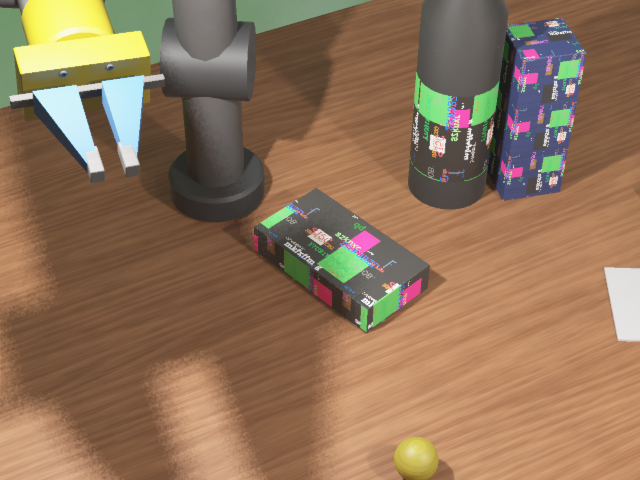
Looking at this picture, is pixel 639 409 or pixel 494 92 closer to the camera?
pixel 639 409

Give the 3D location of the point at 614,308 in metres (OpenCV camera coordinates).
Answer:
(0.301, 0.070, 1.248)

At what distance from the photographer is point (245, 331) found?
4.014ft

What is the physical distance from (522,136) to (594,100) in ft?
0.797

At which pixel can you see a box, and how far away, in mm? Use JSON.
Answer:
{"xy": [535, 108], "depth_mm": 1289}

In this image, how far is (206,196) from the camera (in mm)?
1319

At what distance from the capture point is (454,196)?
4.421ft

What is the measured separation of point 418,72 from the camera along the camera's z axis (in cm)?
127.6

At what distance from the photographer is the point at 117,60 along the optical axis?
0.889m

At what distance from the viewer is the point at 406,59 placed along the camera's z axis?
1572 mm

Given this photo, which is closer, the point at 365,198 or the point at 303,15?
the point at 365,198

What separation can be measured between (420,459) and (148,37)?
2.315 metres

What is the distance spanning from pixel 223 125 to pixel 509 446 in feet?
1.451

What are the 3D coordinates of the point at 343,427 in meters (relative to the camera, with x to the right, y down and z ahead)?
(0.022, 0.175, 1.136)

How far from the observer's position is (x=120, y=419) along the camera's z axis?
114.1 cm

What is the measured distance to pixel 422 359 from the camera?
119.9 centimetres

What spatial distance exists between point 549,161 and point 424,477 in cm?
43.4
